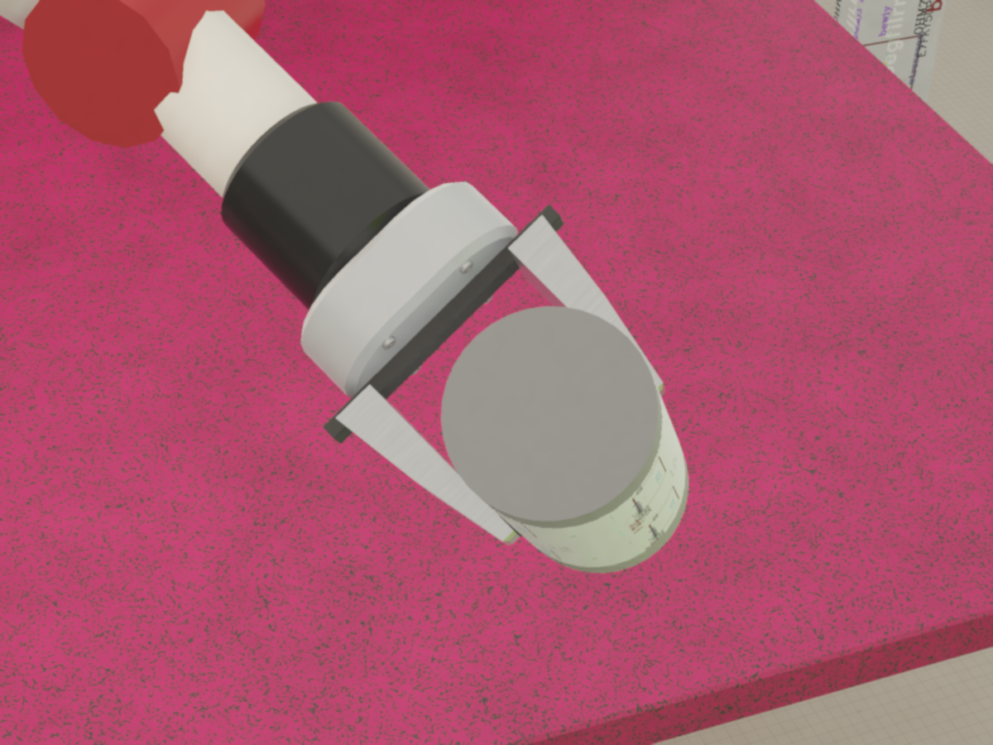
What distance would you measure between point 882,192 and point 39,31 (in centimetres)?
80.0

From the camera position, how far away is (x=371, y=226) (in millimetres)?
628

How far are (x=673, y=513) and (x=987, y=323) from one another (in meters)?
0.65

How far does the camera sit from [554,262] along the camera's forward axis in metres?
0.63

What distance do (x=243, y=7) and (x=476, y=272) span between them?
0.433ft

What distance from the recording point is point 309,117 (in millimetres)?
643

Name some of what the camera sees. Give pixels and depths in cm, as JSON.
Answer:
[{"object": "bottle", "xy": [567, 438], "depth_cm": 53.8}]

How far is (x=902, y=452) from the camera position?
113.0 centimetres

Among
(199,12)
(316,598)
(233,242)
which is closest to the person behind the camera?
(199,12)

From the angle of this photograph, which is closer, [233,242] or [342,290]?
[342,290]

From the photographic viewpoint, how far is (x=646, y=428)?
0.54 meters

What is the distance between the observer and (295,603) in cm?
101.9

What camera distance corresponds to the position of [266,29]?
1499 mm

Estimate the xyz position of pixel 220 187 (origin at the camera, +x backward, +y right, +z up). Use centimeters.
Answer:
(-65.9, -9.1, 6.1)

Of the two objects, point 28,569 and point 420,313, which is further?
point 28,569

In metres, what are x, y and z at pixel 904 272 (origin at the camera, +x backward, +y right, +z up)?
(-1.272, 0.260, 0.064)

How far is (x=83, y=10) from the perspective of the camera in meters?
0.65

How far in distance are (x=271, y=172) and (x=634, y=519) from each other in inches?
6.50
